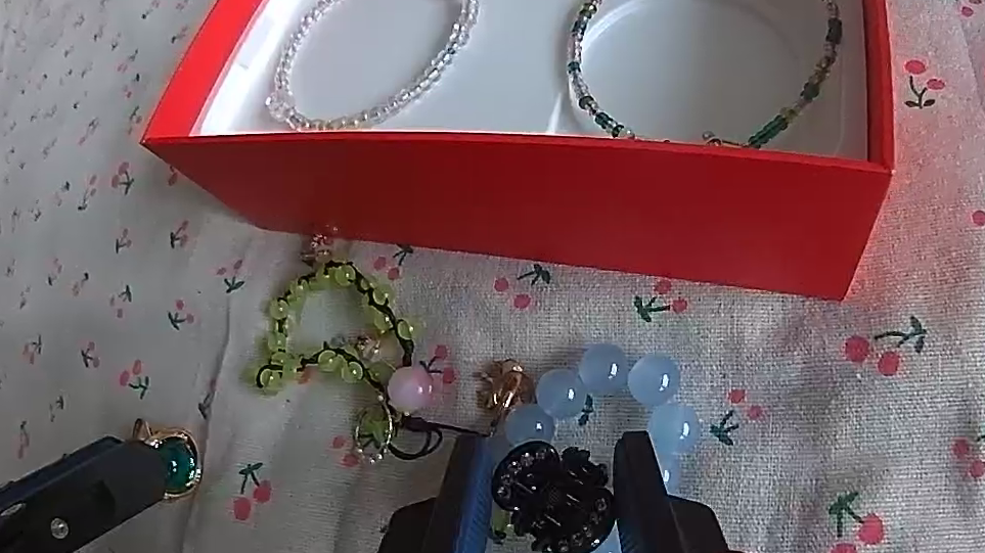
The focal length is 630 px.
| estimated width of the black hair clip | 2.6 cm |
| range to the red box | 10.9 cm |
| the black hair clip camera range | 11.9 cm |
